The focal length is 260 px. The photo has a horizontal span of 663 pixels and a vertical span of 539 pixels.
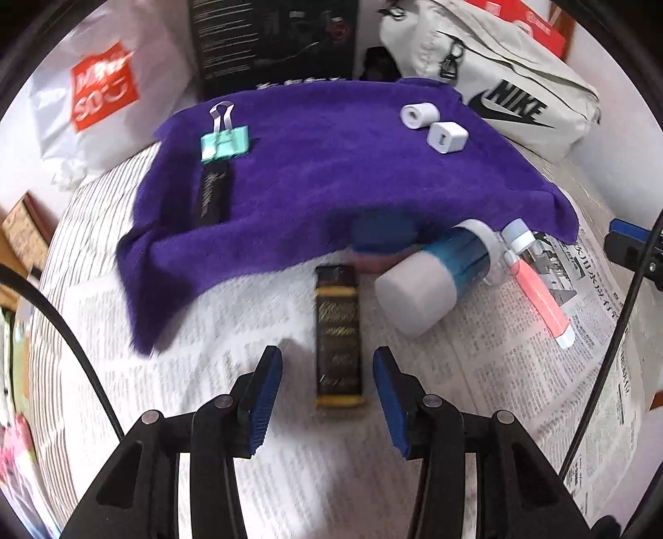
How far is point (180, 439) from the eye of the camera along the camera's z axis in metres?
0.062

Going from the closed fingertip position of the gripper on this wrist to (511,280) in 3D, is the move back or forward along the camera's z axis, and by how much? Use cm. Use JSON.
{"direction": "forward", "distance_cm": 1.9}

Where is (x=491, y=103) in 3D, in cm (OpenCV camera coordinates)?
(21.8, -24.5, 21.8)

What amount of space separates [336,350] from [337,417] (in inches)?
1.31

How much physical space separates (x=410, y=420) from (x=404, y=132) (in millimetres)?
260

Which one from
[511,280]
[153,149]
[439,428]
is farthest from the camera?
[153,149]

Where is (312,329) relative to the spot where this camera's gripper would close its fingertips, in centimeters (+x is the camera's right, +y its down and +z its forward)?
(-0.8, -1.3, 0.2)

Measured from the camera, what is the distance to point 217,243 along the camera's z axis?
0.117m

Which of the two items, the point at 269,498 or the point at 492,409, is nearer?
the point at 269,498

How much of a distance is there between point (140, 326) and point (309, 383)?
0.092 m

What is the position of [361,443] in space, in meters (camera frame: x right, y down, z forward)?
(0.016, 0.075, 0.105)

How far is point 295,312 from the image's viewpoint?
0.137 m

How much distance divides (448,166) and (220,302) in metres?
0.219

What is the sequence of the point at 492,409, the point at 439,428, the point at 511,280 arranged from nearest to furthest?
the point at 439,428, the point at 492,409, the point at 511,280

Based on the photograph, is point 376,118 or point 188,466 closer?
point 188,466

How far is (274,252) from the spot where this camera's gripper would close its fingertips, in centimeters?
6.0

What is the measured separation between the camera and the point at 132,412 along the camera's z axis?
0.103 metres

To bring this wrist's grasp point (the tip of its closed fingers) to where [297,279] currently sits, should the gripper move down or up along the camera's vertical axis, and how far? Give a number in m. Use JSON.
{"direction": "up", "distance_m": 0.040}

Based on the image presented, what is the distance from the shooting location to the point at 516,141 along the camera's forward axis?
25.6 cm

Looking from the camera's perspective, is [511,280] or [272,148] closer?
[511,280]

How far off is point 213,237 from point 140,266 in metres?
0.042

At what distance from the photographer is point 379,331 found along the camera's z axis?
133mm

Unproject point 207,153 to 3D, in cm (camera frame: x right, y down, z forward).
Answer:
(-10.7, -12.0, 18.6)

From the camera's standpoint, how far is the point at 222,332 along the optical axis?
0.130m

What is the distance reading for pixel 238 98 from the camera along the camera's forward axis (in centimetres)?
20.3

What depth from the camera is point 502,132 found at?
25.3 cm

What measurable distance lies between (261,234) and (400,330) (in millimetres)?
87
